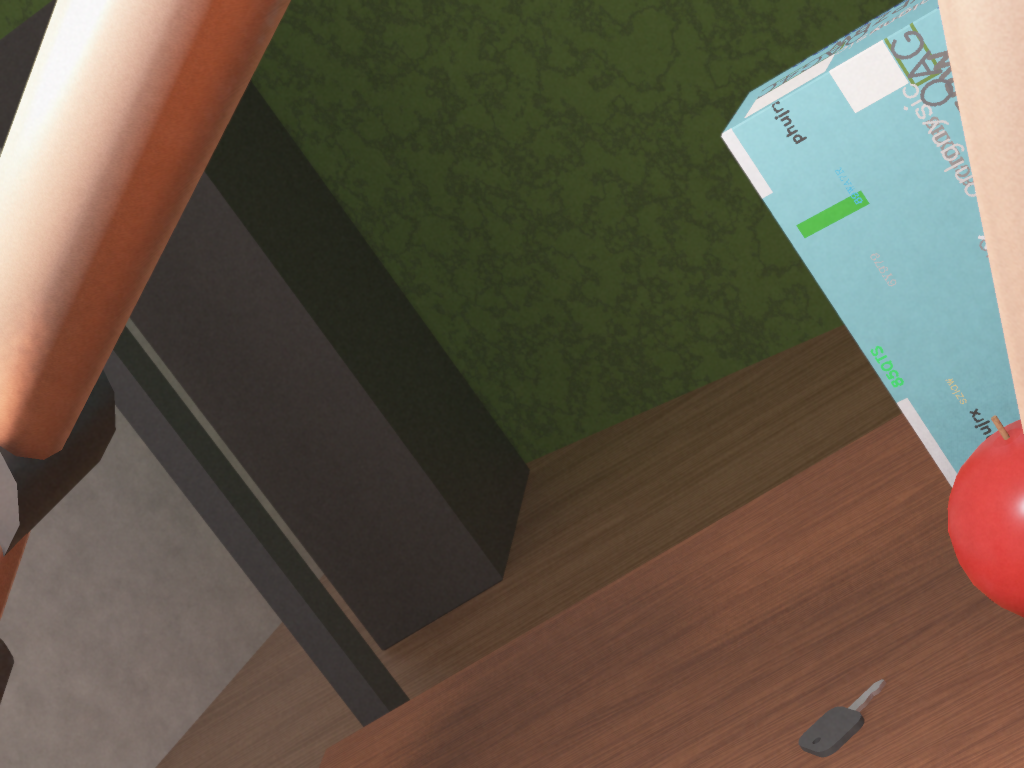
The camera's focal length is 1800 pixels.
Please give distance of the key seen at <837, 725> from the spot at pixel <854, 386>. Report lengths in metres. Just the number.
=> 2.557
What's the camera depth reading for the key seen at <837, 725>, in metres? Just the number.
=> 0.752
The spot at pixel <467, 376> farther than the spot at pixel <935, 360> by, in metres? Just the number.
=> 3.300
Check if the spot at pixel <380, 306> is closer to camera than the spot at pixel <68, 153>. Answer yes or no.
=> No.
